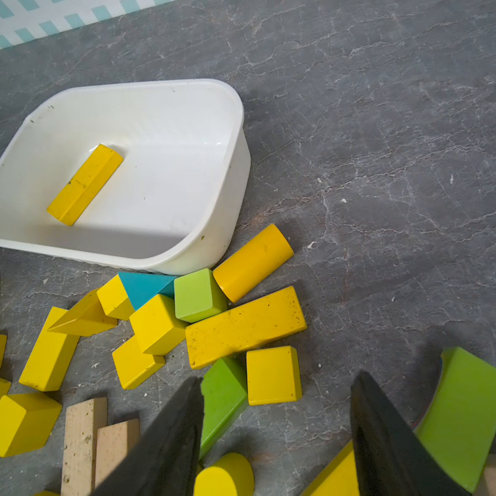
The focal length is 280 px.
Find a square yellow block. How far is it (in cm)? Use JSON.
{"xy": [272, 375], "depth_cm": 17.5}
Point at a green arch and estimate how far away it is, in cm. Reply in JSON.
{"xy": [462, 412], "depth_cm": 14.7}
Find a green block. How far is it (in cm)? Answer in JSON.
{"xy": [222, 395], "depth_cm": 17.8}
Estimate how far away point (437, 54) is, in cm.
28.0
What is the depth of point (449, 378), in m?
0.155
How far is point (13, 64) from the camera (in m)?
0.497
